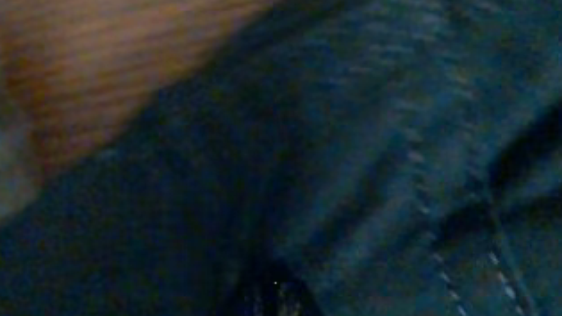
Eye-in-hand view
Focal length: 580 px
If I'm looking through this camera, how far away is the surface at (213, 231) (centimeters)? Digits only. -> 11.6
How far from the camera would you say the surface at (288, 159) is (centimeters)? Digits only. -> 11.5
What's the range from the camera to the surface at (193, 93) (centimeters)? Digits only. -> 11.4
